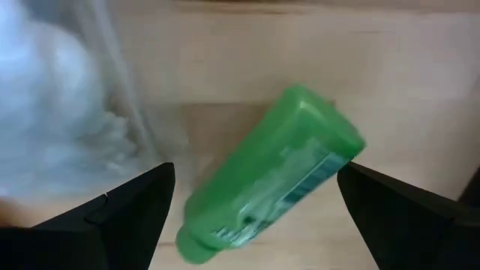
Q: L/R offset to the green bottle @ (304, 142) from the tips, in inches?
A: 0.4 inches right, approximately.
